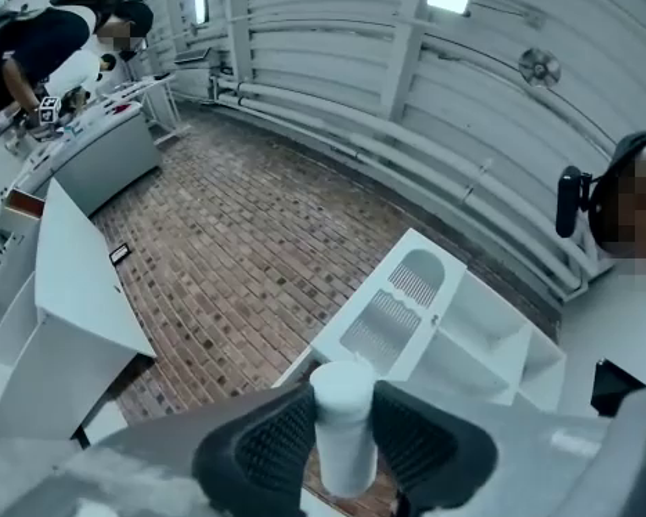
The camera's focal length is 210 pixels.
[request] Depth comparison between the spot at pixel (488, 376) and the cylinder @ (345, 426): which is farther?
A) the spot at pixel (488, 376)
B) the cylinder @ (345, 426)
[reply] A
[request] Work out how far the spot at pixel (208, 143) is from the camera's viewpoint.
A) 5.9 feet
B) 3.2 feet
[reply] A
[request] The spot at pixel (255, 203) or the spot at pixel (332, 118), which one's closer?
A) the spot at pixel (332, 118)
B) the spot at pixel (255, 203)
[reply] B
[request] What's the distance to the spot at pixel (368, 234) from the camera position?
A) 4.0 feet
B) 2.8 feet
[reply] A
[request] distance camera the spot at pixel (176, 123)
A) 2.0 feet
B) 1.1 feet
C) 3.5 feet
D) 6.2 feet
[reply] D
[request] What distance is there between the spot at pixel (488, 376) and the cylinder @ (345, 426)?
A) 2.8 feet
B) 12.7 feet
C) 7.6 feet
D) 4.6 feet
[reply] A
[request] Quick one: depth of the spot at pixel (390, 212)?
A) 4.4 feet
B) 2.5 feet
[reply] A
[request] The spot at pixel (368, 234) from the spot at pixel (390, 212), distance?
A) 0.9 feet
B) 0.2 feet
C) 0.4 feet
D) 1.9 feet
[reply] A
